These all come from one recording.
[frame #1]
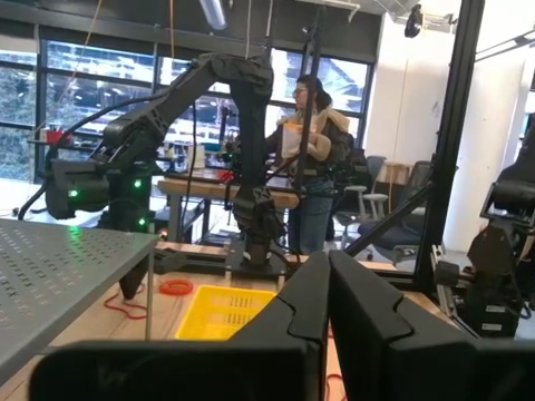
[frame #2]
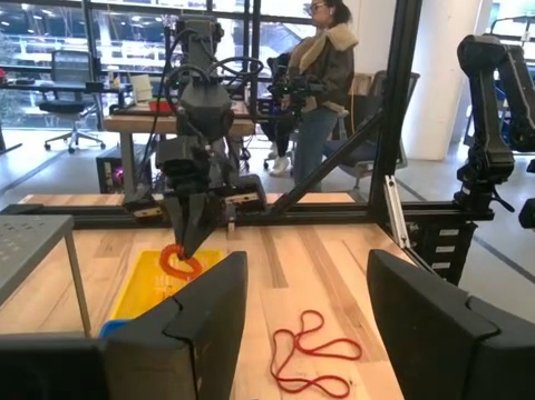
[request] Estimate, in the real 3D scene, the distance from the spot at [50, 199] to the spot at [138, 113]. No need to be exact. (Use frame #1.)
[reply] 0.16 m
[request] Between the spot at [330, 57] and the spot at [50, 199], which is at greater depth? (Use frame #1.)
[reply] the spot at [330, 57]
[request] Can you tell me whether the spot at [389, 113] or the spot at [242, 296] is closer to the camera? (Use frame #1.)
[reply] the spot at [242, 296]
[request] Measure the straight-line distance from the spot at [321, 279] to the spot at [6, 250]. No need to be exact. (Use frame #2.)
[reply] 0.40 m
